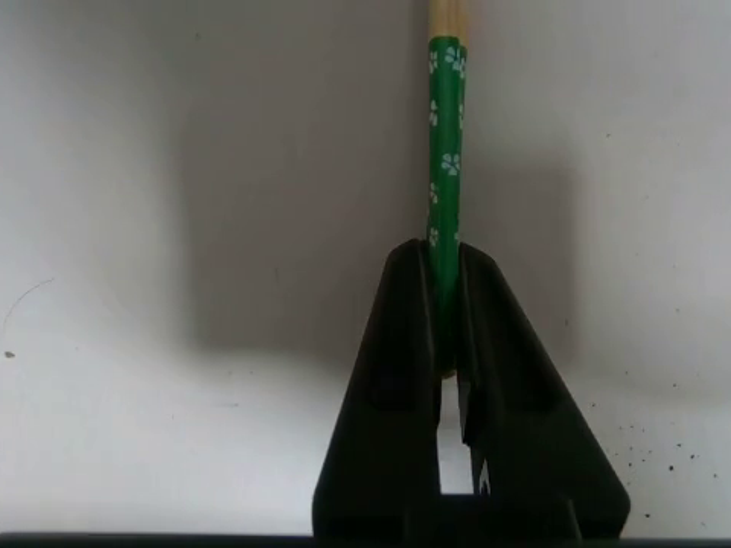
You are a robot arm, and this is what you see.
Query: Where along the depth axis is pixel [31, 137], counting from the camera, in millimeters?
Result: 127
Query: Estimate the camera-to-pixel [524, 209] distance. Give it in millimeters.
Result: 128
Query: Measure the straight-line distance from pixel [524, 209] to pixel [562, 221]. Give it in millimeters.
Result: 11
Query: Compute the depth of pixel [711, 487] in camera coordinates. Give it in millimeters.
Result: 138
